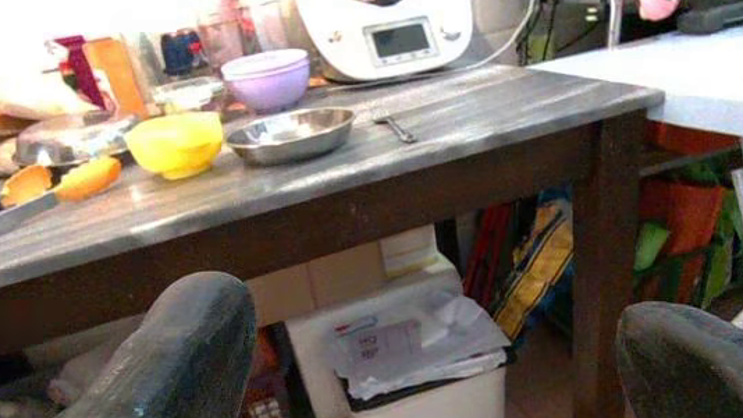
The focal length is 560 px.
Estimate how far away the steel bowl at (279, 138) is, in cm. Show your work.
Physical span ≈ 13.2 cm
Edge pixels: (231, 149), (351, 124)
Apparent span = √((351 − 231)² + (149 − 124)²) = 123 px
Distance from the camera = focal length × physical span / apparent span = 560 × 13.2 / 123 = 60.1 cm
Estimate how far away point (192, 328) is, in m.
0.08
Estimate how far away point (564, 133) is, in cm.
65.7
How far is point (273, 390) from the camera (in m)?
1.18
